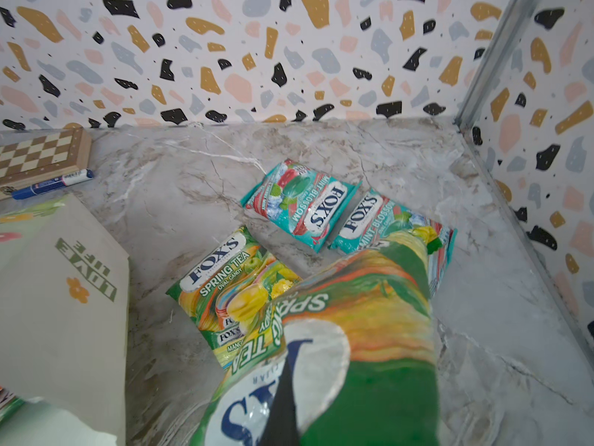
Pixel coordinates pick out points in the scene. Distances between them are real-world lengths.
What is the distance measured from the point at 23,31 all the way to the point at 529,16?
889 millimetres

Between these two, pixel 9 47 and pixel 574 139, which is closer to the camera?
pixel 574 139

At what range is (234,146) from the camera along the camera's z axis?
20.44 inches

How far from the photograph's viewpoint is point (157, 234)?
1.330 ft

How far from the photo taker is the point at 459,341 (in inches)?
11.47

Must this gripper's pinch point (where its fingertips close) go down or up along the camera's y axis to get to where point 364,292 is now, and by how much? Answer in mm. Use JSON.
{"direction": "up", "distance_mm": 24}

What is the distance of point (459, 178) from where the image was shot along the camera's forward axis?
43.4 cm

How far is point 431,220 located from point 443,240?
1.30 inches

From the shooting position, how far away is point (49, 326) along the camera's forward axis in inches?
6.88

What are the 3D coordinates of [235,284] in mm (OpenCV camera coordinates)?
(-78, 72, 316)

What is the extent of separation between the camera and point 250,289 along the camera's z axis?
317 mm

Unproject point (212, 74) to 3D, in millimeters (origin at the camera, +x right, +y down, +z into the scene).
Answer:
(-174, -289, 517)

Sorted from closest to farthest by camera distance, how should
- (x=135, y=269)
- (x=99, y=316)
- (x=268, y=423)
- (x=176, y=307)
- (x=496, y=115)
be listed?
1. (x=268, y=423)
2. (x=99, y=316)
3. (x=176, y=307)
4. (x=135, y=269)
5. (x=496, y=115)

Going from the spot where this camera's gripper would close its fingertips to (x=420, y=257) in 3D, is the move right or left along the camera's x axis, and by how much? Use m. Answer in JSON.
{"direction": "right", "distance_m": 0.065}

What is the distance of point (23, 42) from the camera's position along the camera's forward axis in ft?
1.580

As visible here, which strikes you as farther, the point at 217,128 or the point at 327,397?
the point at 217,128

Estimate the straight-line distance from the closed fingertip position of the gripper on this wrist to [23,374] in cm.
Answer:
16.2

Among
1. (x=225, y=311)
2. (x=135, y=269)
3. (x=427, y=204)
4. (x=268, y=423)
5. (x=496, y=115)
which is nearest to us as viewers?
(x=268, y=423)

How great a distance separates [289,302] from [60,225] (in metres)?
0.271

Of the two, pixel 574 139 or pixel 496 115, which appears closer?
pixel 574 139

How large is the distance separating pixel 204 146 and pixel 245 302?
1.143ft

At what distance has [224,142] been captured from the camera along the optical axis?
0.527m

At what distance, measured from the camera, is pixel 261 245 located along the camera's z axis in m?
0.351

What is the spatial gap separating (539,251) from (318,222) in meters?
0.360

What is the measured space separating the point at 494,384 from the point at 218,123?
0.648 m

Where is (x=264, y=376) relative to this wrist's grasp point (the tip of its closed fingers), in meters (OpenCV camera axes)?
(-0.013, 0.008, 0.006)

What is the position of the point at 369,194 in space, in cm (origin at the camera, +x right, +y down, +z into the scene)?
(11.3, -4.2, 39.1)
